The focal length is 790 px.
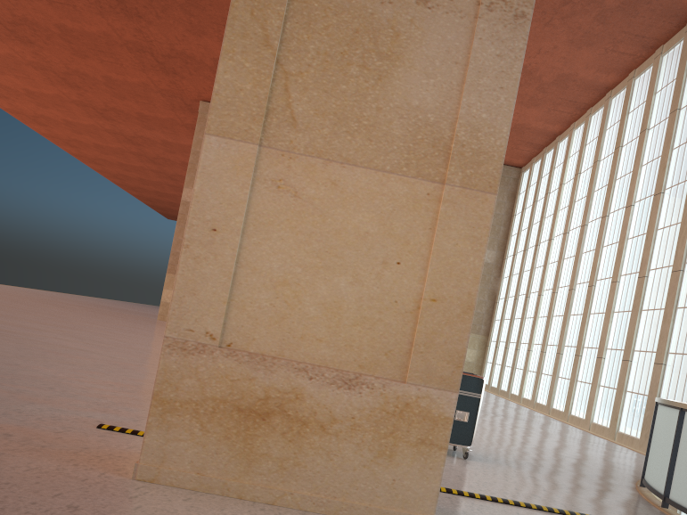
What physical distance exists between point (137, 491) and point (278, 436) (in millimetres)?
1431

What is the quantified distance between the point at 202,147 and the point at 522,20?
351cm

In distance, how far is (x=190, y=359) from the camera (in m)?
7.91

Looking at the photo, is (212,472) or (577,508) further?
(577,508)

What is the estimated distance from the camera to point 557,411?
130 feet

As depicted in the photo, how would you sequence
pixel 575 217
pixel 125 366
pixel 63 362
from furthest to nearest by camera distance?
pixel 575 217, pixel 125 366, pixel 63 362

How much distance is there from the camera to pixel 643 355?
30329mm

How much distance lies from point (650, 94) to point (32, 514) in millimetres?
35365

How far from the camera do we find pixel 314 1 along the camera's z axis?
829 centimetres

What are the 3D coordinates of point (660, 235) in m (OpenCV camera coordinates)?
(12.78, -0.89, 31.39)

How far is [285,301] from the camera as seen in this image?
8.01 metres

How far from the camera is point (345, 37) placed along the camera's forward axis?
8.25 m

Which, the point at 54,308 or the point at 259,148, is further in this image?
the point at 54,308

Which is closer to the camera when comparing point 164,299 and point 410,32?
point 410,32

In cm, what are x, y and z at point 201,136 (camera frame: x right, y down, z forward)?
(-1095, -929, 6294)

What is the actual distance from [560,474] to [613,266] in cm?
2378

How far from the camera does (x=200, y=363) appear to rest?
7.91 metres

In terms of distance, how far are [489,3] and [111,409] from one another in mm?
7989

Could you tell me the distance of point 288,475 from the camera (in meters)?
7.81

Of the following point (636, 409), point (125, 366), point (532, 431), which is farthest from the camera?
point (636, 409)

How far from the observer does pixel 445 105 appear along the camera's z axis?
8.20 meters

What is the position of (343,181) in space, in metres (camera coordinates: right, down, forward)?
(0.00, -0.77, 8.12)

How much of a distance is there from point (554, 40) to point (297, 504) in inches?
1357
